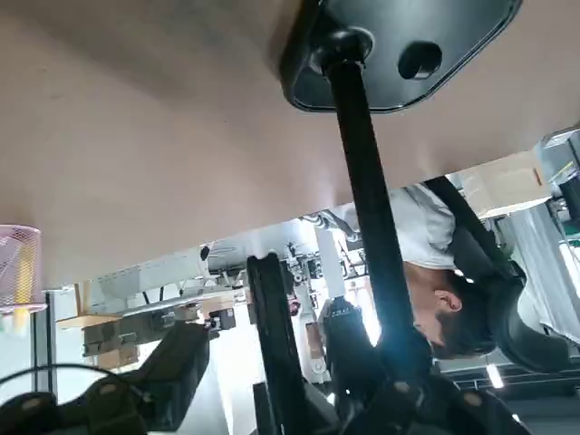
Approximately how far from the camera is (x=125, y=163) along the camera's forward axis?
31.6cm

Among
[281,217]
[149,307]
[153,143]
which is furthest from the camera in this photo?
[149,307]

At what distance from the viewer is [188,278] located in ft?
8.61

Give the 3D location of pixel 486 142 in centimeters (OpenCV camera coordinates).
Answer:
(25.5, -10.4, 45.9)

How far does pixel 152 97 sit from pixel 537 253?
5935mm

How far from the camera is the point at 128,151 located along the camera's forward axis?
29.7cm

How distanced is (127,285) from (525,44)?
2.75 m

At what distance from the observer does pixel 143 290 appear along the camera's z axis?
258.1cm

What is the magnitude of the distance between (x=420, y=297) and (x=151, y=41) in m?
0.79

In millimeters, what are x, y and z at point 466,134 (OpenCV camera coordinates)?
(209, -104, 419)

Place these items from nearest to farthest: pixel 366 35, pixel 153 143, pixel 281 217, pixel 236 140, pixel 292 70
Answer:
pixel 366 35 → pixel 292 70 → pixel 153 143 → pixel 236 140 → pixel 281 217

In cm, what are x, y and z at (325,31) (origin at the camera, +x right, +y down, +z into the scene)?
(1.8, -10.2, 18.6)

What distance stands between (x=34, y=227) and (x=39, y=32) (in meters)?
0.33

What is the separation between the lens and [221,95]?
250 millimetres

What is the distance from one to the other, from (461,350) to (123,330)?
2468mm

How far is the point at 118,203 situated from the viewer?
403mm

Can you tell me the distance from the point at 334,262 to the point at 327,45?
2756mm

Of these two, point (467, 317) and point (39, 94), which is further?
point (467, 317)

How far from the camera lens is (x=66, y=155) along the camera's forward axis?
282mm

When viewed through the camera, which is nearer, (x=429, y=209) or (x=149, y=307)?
(x=429, y=209)

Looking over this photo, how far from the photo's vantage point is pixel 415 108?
1.074 ft

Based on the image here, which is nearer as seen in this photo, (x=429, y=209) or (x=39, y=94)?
(x=39, y=94)

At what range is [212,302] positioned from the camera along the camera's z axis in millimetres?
3026
